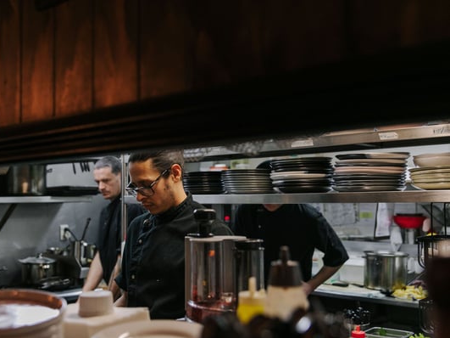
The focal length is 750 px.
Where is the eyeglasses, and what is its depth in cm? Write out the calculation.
Location: (145, 188)
Edge pixels: (129, 194), (169, 171)
Span in the image = √((169 - 129)² + (194 - 171)²) = 46 px
True span ≈ 17.7 cm
Depth = focal length × true span / span in the image = 750 × 17.7 / 46 = 288.6 cm
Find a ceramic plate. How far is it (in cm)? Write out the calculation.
Location: (375, 155)
Edge pixels: (336, 156), (409, 154)
Span in the image = √((409 - 336)² + (156 - 154)²) = 73 px
True span ≈ 27.1 cm
Depth = focal length × true span / span in the image = 750 × 27.1 / 73 = 278.4 cm
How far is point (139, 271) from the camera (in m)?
2.864
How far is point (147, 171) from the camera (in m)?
2.809
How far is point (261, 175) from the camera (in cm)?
302.2
